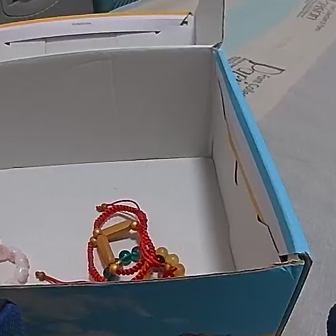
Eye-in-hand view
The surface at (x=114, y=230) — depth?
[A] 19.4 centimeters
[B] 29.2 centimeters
[B]
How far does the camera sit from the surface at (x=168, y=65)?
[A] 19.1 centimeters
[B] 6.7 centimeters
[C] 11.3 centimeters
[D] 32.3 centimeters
[D]
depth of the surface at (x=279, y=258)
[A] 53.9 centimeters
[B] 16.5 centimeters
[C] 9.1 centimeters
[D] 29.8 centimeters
[B]
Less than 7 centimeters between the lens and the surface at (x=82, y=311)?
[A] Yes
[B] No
[B]
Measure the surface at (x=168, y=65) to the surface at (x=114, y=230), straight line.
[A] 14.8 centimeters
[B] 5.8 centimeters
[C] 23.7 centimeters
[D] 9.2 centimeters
[A]
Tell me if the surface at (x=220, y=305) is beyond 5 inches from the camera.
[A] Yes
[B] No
[A]
